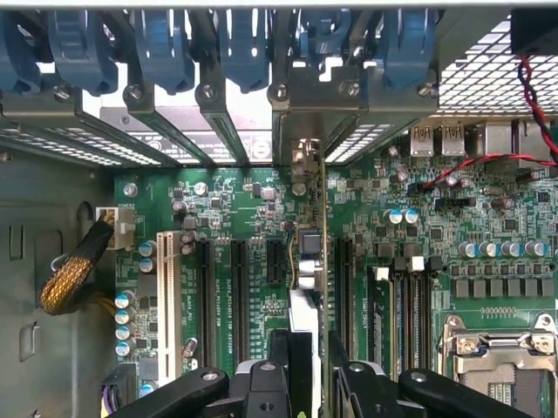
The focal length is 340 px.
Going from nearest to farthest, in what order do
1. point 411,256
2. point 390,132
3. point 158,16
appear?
1. point 158,16
2. point 390,132
3. point 411,256

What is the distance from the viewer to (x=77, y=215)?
181 millimetres

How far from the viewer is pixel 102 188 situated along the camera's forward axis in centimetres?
20.2

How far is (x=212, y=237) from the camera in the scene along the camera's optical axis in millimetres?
206

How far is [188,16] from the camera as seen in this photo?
0.271ft

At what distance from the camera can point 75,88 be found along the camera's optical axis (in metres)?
0.095

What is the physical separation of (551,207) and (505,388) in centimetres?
11.4

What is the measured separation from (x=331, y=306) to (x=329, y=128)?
0.401 ft

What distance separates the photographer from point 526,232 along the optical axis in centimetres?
20.8

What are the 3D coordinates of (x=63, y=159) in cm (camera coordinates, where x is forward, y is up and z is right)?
(16.2, 2.5, -10.2)

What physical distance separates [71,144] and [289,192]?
0.115 metres

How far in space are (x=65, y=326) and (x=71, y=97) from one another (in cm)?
12.5

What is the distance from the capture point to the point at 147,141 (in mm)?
143

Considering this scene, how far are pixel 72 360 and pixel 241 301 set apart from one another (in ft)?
0.300

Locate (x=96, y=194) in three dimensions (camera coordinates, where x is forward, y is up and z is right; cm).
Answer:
(19.8, 1.1, -10.5)

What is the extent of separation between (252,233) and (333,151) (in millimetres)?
76

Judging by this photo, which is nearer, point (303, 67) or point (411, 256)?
point (303, 67)

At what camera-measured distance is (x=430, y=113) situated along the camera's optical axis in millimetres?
101

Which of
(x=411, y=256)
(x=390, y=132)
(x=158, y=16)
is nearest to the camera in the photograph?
(x=158, y=16)

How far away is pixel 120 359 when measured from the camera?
20.2 cm

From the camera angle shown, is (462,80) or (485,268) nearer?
(462,80)

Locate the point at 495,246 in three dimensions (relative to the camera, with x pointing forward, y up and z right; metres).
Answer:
(0.202, -0.020, 0.129)

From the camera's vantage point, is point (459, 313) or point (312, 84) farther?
point (459, 313)
